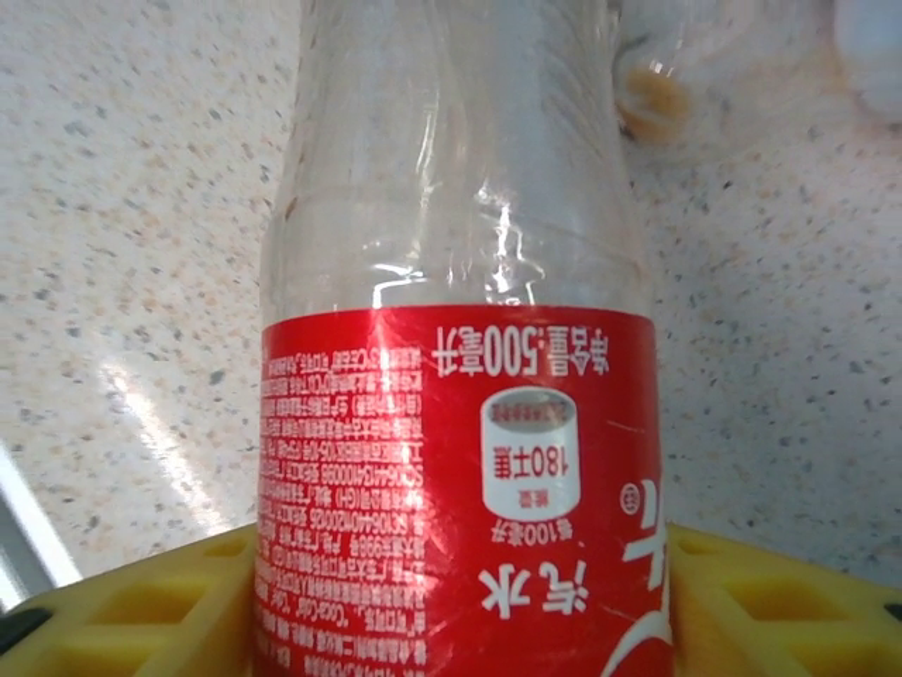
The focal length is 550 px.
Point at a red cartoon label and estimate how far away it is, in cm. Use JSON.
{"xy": [461, 522], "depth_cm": 6.0}
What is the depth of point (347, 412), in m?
0.07
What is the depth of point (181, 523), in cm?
16.0
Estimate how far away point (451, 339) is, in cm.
6.4
